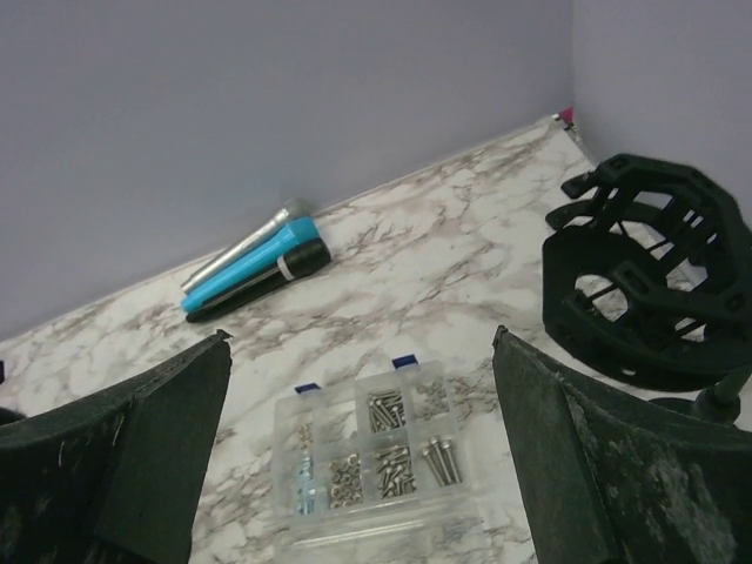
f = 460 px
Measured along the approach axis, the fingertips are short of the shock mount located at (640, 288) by 2.5 cm.
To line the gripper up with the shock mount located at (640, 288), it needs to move 10.2 cm right.
